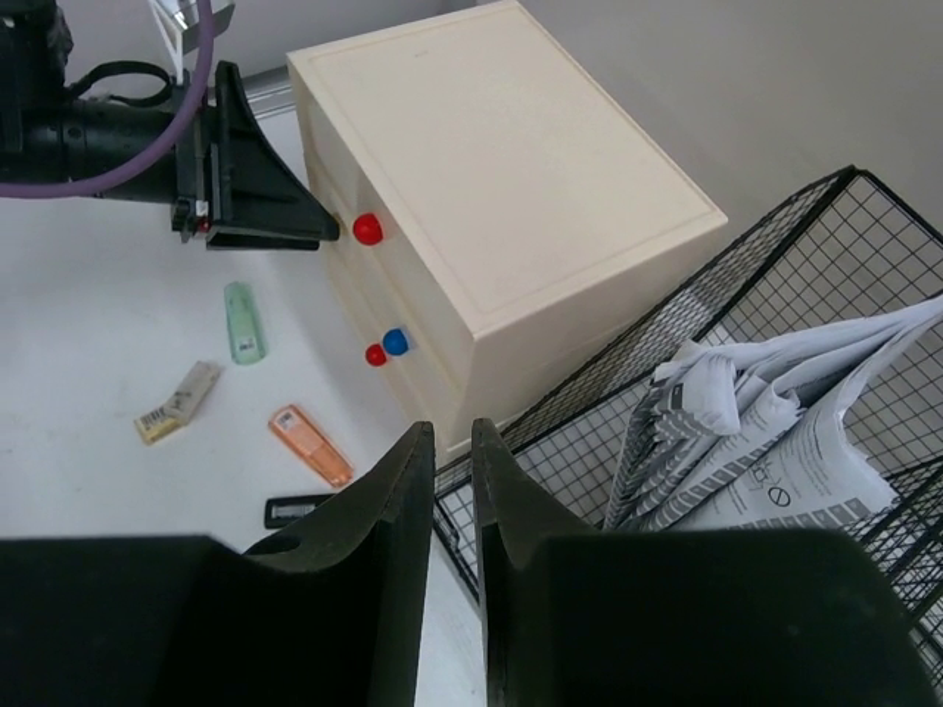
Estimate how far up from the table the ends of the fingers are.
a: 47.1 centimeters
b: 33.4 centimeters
b
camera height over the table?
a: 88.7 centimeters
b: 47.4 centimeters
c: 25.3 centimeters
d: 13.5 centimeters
b
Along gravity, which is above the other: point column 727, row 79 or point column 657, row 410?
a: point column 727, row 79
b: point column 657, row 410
b
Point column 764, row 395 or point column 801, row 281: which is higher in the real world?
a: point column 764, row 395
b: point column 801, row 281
a
